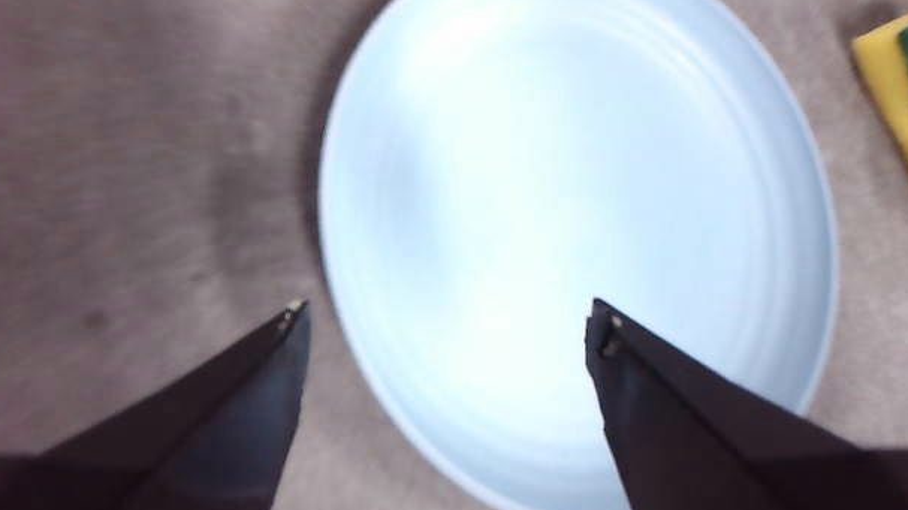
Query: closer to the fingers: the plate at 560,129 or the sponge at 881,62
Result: plate
